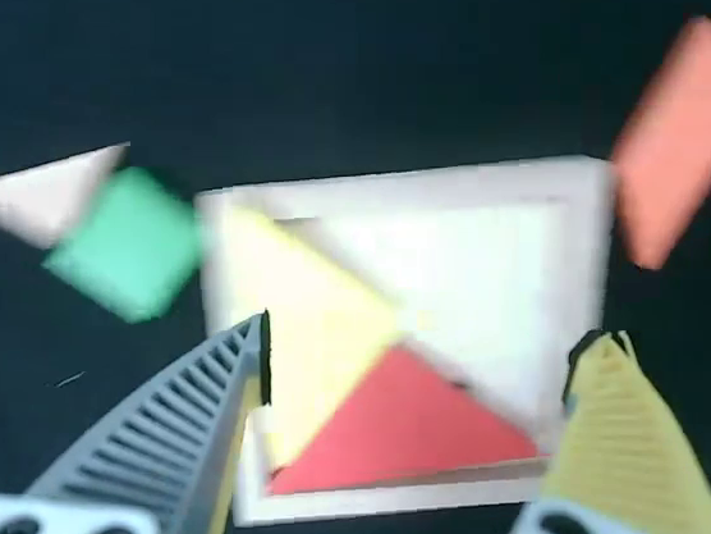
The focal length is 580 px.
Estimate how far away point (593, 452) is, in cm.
8.9
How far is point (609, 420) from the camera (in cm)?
9.6
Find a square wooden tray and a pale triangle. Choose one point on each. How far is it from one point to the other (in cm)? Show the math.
Square wooden tray: at (417, 178), depth ≈ 19.4 cm
Pale triangle: at (33, 191), depth ≈ 19.4 cm
Offset in the image plane ≈ 12.9 cm
Depth offset = 19.4 - 19.4 = 0.0 cm
Distance = √(offset in the image plane² + depth offset²) = √(12.9² + 0.0²) = 12.9 cm
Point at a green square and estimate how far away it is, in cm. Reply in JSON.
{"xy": [131, 242], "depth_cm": 19.6}
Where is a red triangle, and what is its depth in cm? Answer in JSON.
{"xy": [406, 423], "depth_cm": 21.6}
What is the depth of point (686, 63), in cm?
18.5
